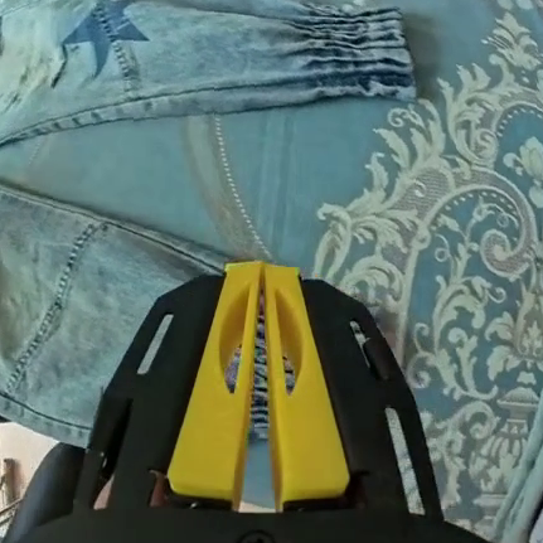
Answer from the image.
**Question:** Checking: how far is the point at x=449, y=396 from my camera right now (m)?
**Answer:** about 0.229 meters

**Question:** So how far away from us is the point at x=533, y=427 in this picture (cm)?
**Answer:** about 21.5 centimeters

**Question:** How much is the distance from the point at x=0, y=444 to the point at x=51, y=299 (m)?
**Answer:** about 1.024 meters

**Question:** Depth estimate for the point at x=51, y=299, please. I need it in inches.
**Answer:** about 10.8 inches

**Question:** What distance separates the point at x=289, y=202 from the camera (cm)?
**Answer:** about 25.8 centimeters

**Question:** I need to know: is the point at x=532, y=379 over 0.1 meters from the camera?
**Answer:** yes

